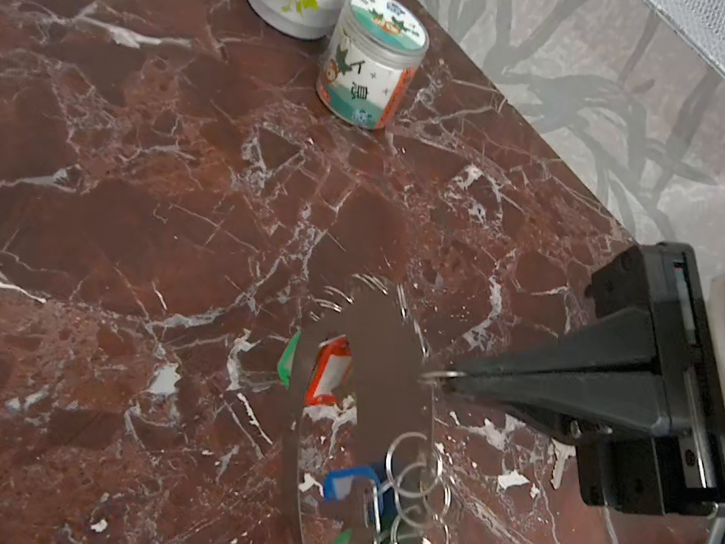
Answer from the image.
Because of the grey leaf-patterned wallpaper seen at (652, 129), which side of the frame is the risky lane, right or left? Right
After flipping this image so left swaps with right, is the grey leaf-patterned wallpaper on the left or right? Left
